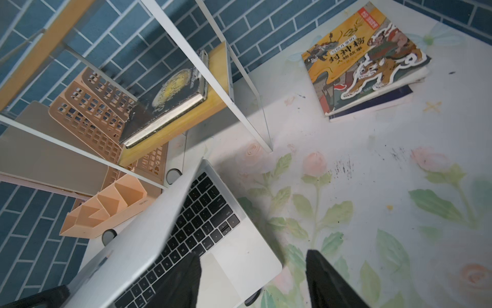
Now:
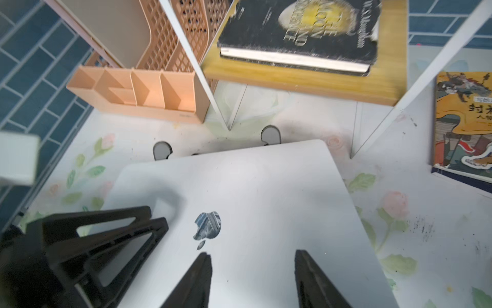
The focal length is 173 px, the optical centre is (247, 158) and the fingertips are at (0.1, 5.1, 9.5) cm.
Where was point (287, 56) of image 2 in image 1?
[157, 121]
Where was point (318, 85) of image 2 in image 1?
[189, 124]
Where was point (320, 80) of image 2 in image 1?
[189, 121]
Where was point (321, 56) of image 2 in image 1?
[172, 108]
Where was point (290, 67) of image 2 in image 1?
[164, 126]
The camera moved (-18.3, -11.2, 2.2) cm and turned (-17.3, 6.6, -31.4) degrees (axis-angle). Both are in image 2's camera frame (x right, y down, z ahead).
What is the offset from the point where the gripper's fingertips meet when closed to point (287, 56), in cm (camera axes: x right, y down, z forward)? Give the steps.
In image 1: (157, 121)
Lens distortion: small
Without the rotation = (157, 121) rotated by (17.3, -6.6, 31.4) degrees = (170, -3)
Disparity in x = 170 - 287 = -117 px
Pixels from centre = 170 - 247 = -77 px
Depth = (focal length · move right - pixels from centre · move ahead) / disparity = (173 · (-18.3) - (-77) · 2.2) / (-117) = (-3165.9 - (-169.4)) / (-117) = -2996.5 / (-117) = 25.6 cm
Right of the camera ≈ 6.0 cm
Down from the camera ≈ -14.2 cm
From the fingertips = (right, down, depth) - fingertips = (6.0, -14.2, 25.6) - (0.1, 5.1, 9.5) = (5.9, -19.3, 16.1) cm
Would closing now pinch that exact spot? no
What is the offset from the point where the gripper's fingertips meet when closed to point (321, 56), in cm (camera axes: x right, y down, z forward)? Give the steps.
In image 1: (172, 108)
Lens distortion: small
Without the rotation = (172, 108) rotated by (17.3, -6.6, 31.4) degrees = (194, -8)
Disparity in x = 194 - 321 = -127 px
Pixels from centre = 194 - 247 = -53 px
Depth = (focal length · move right - pixels from centre · move ahead) / disparity = (173 · (-18.3) - (-53) · 2.2) / (-127) = (-3165.9 - (-116.6)) / (-127) = -3049.3 / (-127) = 24.0 cm
Right of the camera ≈ 10.3 cm
Down from the camera ≈ -13.3 cm
From the fingertips = (right, down, depth) - fingertips = (10.3, -13.3, 24.0) - (0.1, 5.1, 9.5) = (10.2, -18.4, 14.5) cm
Would closing now pinch that exact spot? no
